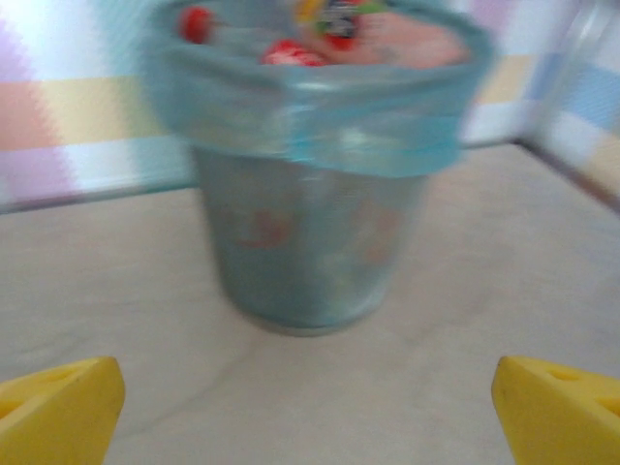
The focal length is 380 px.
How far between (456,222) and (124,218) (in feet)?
1.592

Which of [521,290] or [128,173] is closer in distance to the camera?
[521,290]

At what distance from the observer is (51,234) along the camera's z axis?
498mm

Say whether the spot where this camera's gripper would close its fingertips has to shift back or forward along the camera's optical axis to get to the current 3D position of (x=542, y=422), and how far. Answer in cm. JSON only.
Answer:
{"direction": "back", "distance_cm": 1.7}

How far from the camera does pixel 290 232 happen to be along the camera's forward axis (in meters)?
0.302

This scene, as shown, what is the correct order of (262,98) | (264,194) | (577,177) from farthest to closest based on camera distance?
(577,177), (264,194), (262,98)

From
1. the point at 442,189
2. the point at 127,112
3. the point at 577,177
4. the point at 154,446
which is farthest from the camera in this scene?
the point at 577,177

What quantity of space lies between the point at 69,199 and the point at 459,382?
57.7 centimetres

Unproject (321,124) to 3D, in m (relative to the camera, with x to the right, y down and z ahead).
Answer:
(0.009, -0.060, 0.208)

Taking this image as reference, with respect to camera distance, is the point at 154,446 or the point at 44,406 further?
the point at 154,446

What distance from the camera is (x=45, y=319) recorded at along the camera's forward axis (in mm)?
403

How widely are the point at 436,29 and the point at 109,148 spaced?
0.457m

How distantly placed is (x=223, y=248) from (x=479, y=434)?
29.3cm

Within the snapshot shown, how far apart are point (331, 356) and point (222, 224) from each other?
6.97 inches

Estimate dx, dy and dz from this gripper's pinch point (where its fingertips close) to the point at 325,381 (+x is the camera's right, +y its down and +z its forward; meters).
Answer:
(0.020, 0.109, 0.280)

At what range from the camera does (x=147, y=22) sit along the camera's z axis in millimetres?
265

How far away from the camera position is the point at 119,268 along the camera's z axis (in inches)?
18.21

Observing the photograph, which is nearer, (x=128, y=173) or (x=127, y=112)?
(x=127, y=112)

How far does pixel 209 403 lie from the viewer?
34.9 cm

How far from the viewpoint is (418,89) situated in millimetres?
213

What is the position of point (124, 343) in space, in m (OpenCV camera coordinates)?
(-0.185, 0.113, 0.388)

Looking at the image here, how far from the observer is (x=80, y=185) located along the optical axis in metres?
0.559

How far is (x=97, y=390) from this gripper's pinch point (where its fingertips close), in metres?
0.047

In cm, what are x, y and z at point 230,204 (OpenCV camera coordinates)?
(-6.1, -2.4, 31.0)

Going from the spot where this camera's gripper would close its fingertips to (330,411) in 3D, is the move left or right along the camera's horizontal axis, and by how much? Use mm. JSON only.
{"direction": "right", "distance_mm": 24}

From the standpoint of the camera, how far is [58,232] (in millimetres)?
502

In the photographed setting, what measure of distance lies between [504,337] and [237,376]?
11.63 inches
